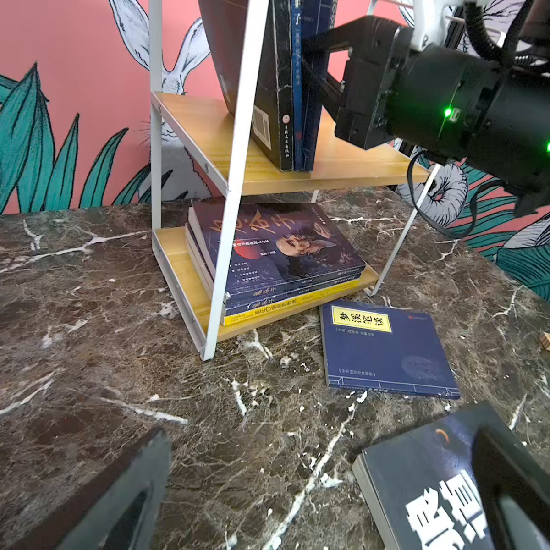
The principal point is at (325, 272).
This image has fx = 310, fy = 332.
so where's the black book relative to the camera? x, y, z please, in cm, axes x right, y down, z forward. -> [-3.2, -12.5, 23.1]
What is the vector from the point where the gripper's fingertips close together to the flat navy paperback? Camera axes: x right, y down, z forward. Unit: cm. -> [9.7, 6.7, 33.2]
